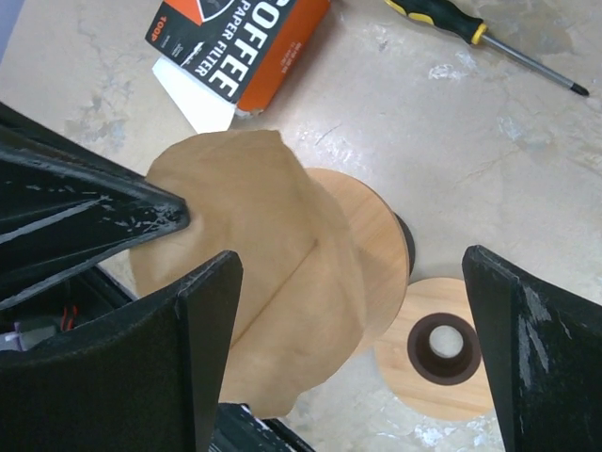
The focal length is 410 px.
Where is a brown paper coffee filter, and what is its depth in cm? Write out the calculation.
Pixel: (263, 214)
Edge pixels: (163, 153), (333, 372)
Span in pixels = sqrt((333 - 163)^2 + (372 - 153)^2) = 277 px
Physical span ≈ 11.8 cm
Distance = focal length * physical span / span in pixels = 410 * 11.8 / 277 = 17.5 cm
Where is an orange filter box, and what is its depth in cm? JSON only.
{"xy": [232, 40], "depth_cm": 37.1}
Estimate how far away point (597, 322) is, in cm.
7.8
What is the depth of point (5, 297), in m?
0.139
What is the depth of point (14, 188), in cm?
13.1
